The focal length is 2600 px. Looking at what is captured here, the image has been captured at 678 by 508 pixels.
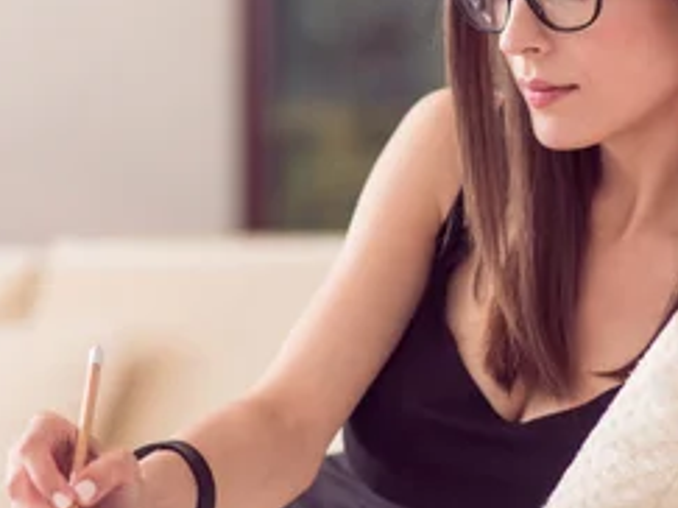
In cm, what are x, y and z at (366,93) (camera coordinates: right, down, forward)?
(5, -31, 495)

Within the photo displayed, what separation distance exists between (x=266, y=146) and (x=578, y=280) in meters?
2.69

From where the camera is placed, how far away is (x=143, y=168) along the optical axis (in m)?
5.06

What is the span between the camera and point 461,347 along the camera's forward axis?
2.36 m

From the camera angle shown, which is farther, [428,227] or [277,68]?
[277,68]

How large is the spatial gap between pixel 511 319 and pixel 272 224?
273 cm

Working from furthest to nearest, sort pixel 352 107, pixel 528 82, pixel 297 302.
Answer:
pixel 352 107, pixel 297 302, pixel 528 82

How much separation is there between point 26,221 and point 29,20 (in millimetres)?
399

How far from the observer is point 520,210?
2.33 m

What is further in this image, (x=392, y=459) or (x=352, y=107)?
(x=352, y=107)

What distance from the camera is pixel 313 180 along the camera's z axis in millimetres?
4982

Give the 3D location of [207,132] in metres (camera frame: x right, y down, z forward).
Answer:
(-0.25, -0.24, 5.03)

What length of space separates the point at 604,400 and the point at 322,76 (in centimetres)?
277

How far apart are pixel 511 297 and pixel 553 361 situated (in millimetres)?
71

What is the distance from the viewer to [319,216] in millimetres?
4992

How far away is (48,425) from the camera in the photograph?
1.95m

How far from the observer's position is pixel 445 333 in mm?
2366

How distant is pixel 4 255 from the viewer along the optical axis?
3573 millimetres

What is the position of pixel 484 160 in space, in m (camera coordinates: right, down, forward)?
(0.13, -0.08, 2.36)

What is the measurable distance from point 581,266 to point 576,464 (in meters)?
0.61

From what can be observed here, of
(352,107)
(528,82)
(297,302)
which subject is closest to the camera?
(528,82)

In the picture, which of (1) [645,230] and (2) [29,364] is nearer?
(1) [645,230]

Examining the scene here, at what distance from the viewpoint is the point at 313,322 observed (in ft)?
7.72
